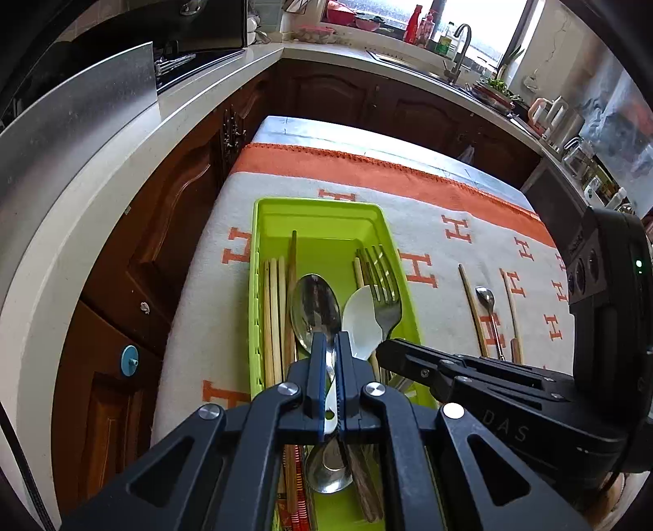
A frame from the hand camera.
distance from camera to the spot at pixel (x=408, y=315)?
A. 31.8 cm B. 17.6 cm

B.

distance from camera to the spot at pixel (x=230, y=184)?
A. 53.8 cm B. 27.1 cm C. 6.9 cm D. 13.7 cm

B.

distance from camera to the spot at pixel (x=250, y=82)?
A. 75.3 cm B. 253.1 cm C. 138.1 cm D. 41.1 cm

D.

